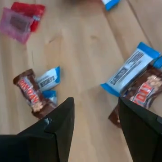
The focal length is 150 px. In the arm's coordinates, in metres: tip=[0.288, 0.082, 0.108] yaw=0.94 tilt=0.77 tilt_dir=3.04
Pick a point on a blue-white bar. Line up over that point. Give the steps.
Blue-white bar: pixel (129, 67)
Where the gripper would land: (128, 113)
Offset right in the picture ≈ 0.009 m
Offset up in the picture ≈ 0.064 m
Picture right, in the arm's axes = (cos(yaw), sin(yaw)) = (cos(0.94), sin(0.94)) = (0.590, 0.808)
Picture up, in the arm's axes = (-sin(yaw), cos(yaw)) = (-0.808, 0.590)
Move = offset right × picture right + offset up × picture up = 0.009 × (0.590, 0.808) + 0.064 × (-0.808, 0.590) = (-0.046, 0.045) m
New position = tip + move = (0.288, 0.082) + (-0.046, 0.045) = (0.242, 0.127) m
Length of the move = √((-0.046)² + 0.045²) = 0.064 m
Already lined up (within 0.02 m)? 0.064 ≥ 0.02, so no
